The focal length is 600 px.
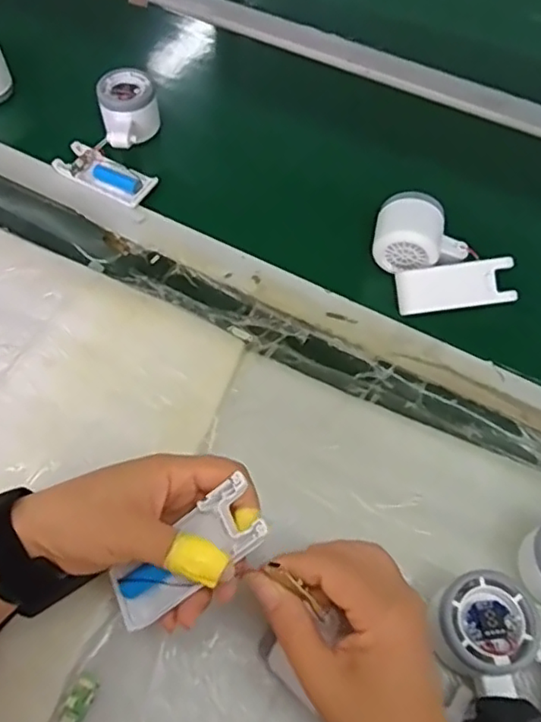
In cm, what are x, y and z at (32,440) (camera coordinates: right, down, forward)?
(-18.3, 6.1, 46.0)

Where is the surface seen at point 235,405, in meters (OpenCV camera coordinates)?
(-0.028, 0.035, 0.482)

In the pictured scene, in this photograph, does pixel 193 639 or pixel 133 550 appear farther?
pixel 193 639

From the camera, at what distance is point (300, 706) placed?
0.385 m

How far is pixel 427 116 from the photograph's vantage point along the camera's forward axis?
69.7 centimetres

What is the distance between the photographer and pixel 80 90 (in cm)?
66.6

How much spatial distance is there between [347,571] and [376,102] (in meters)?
0.593

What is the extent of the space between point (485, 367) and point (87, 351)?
331 millimetres

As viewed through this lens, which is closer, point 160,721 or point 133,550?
point 133,550

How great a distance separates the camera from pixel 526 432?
18.71 inches

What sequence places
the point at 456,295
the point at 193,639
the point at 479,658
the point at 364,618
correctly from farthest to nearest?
the point at 456,295 → the point at 193,639 → the point at 479,658 → the point at 364,618

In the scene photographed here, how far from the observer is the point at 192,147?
779 millimetres

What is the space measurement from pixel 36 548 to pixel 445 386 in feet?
1.074

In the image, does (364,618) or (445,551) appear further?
(445,551)

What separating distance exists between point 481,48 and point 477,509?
1.952 ft

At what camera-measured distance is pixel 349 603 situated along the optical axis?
29.9 cm

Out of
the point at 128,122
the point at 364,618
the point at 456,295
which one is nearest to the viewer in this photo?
the point at 364,618

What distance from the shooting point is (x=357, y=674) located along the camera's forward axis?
11.55 inches

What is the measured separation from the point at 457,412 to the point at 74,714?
0.343m

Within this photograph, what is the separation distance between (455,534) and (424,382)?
123 millimetres

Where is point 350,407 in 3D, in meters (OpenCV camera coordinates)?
(0.064, 0.037, 0.482)

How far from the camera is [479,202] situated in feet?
2.083

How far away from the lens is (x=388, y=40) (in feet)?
2.544
